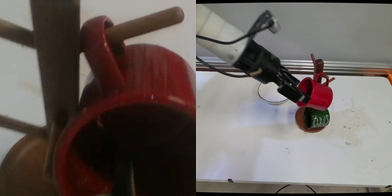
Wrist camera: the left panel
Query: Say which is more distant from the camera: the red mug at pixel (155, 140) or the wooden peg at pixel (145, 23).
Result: The red mug
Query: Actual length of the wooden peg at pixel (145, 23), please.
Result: Around 1.8 inches
